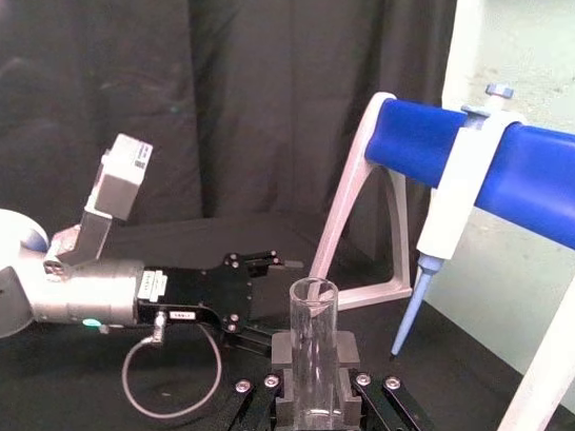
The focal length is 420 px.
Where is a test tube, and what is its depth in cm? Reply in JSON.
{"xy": [314, 297], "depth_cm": 14.4}
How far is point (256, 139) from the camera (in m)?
0.788
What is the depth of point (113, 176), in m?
0.253
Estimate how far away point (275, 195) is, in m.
0.852
